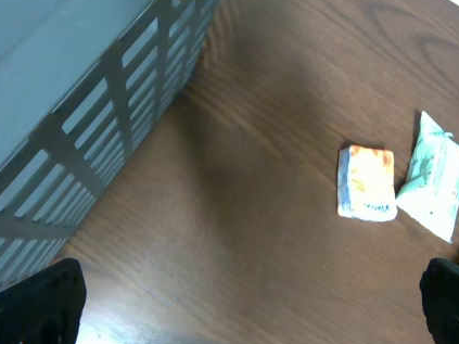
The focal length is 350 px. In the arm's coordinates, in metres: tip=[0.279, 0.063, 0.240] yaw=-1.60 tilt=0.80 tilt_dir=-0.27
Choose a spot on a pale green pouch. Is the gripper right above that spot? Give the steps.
Pale green pouch: pixel (429, 196)
Where the gripper would land: (184, 272)
Offset right in the picture ≈ 0.242 m
Offset up in the picture ≈ 0.076 m
Picture right, in the arm's axes = (cos(yaw), sin(yaw)) = (cos(-1.60), sin(-1.60)) = (-0.029, -1.000)
Picture up, in the arm's axes = (-sin(yaw), cos(yaw)) = (1.000, -0.029)
Move = offset right × picture right + offset up × picture up = 0.242 × (-0.029, -1.000) + 0.076 × (1.000, -0.029) = (0.069, -0.244) m
Goal = tip + move = (0.279, 0.063) + (0.069, -0.244) = (0.348, -0.181) m
Distance to move = √(0.069² + (-0.244)²) = 0.254 m
Lined up (within 0.02 m)? 0.254 ≥ 0.02, so no
